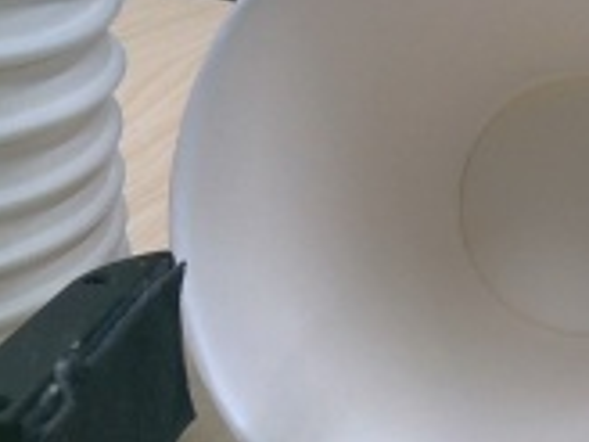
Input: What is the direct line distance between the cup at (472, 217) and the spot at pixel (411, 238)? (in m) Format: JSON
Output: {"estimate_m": 0.017}
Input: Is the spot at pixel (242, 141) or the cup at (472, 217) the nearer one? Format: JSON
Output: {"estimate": "spot at pixel (242, 141)"}
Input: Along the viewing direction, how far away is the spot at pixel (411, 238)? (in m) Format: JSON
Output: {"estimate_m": 0.141}
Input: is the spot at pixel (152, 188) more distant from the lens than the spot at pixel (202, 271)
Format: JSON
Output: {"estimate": true}
